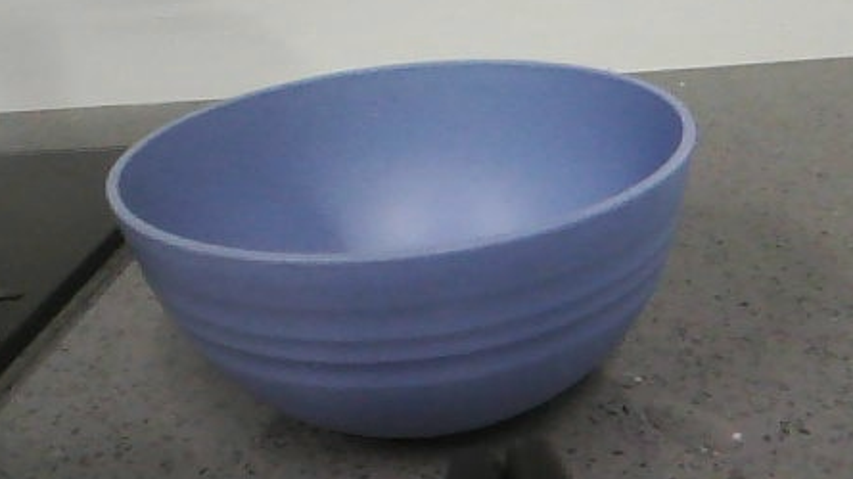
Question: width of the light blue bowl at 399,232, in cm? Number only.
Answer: 12.1

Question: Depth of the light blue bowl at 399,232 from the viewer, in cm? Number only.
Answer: 31.9

